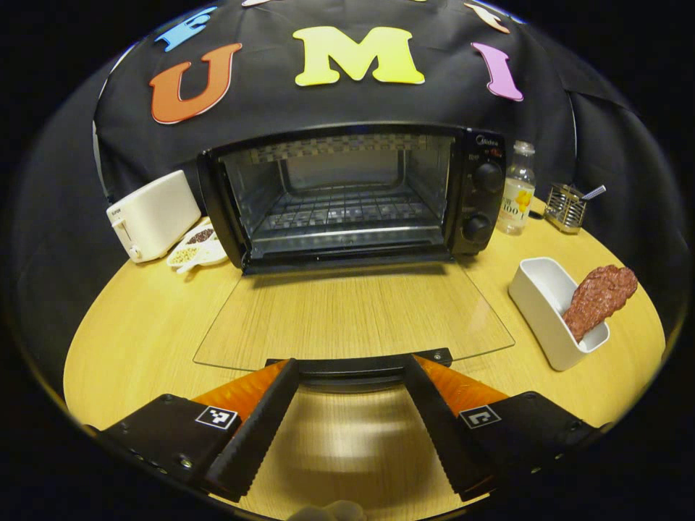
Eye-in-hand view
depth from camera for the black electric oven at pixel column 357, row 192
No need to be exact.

0.41 metres.

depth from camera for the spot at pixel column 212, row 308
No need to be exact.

0.25 metres.

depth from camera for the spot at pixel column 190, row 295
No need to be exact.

0.27 metres.

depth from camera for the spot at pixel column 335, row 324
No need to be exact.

0.22 metres.

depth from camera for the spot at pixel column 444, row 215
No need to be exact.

0.24 metres.

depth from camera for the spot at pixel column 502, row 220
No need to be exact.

0.32 metres.

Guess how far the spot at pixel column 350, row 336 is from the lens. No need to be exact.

0.20 metres.

